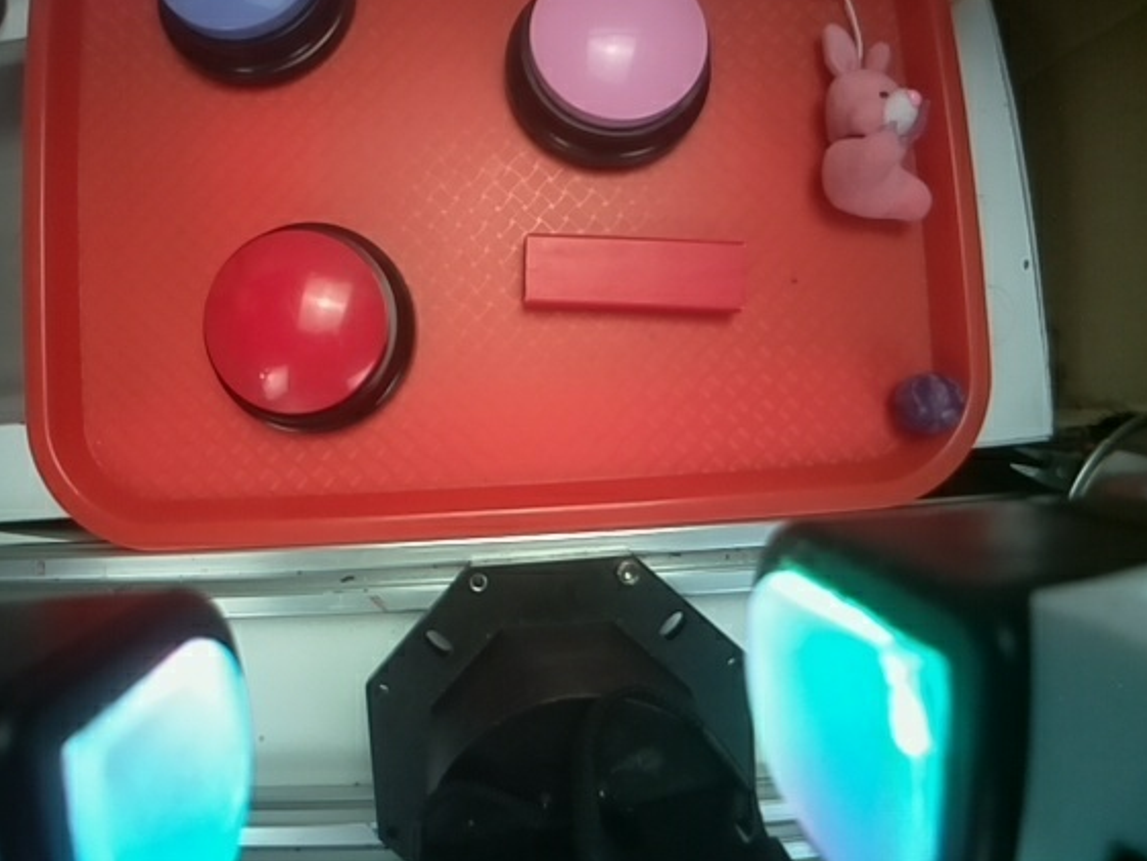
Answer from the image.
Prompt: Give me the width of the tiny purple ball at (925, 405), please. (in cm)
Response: 2.9 cm

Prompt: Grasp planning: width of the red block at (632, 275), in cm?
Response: 3.1 cm

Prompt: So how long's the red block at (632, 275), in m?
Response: 0.092 m

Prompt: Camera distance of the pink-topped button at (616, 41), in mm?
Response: 254 mm

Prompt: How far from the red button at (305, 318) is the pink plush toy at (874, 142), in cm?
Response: 23.5 cm

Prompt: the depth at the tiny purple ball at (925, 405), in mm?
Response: 276 mm

